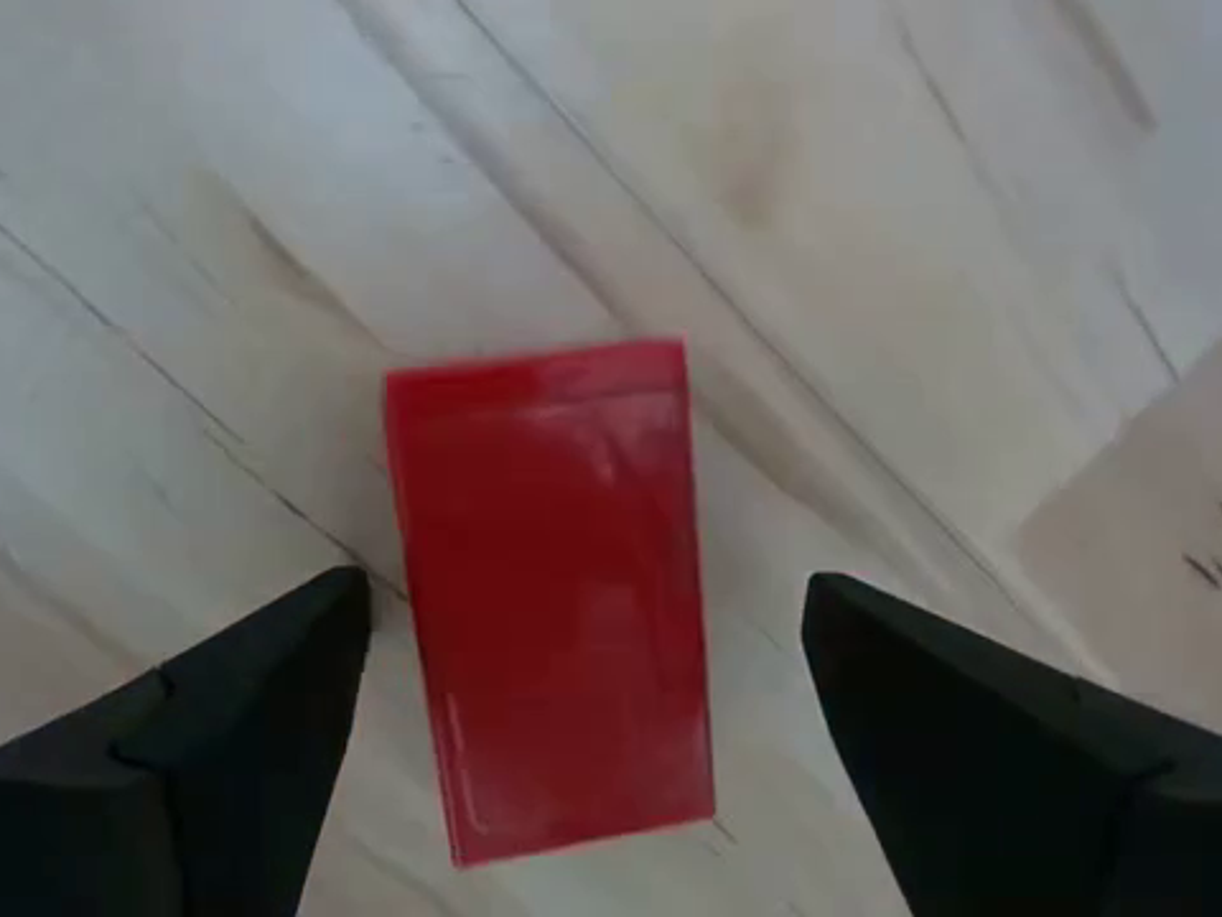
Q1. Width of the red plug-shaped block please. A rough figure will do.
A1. Approx. 0.04 metres.

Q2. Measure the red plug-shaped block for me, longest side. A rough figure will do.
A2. Approx. 0.06 metres.

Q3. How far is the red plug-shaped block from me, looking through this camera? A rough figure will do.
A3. Approx. 0.10 metres.

